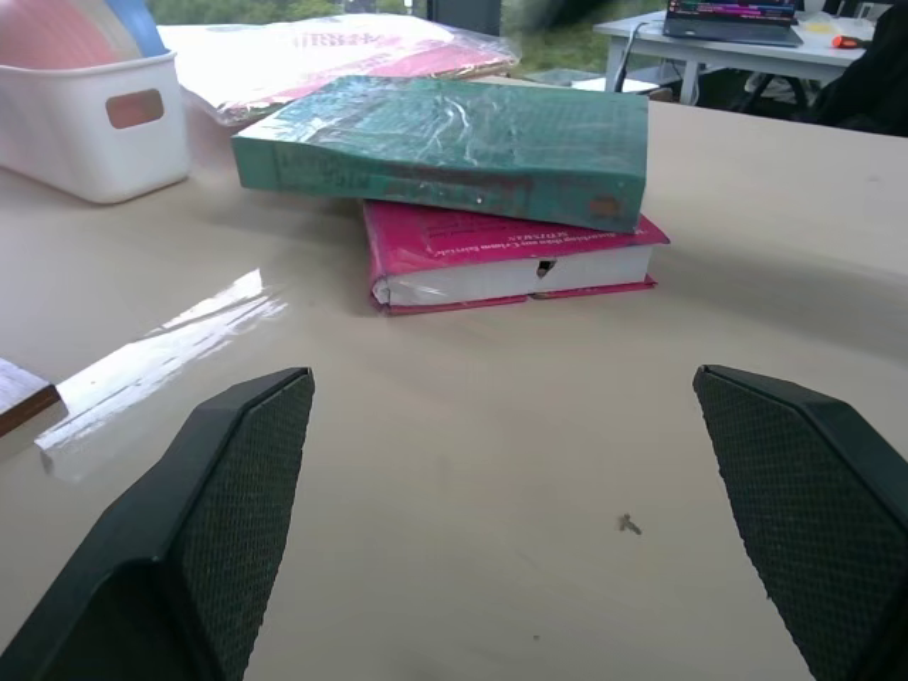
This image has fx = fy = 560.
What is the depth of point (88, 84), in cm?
34.8
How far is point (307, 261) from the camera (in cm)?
32.0
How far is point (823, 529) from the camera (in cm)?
6.9
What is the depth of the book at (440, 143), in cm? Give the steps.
Real span ≈ 22.3 cm
Endpoints: (256, 123), (644, 165)
Span in the image = sqrt((644 - 256)^2 + (165 - 123)^2) = 390 px
Distance from the camera = focal length * real span / span in the image = 560 * 22.3 / 390 = 32.0 cm
